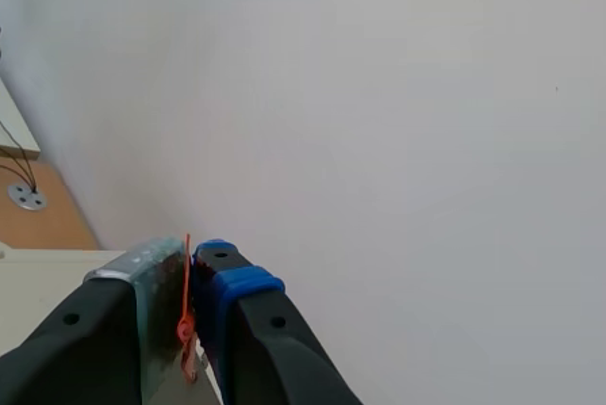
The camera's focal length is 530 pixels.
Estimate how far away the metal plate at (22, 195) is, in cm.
91.8
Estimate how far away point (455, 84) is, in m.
0.599
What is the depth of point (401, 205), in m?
0.641
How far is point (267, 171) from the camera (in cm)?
76.6
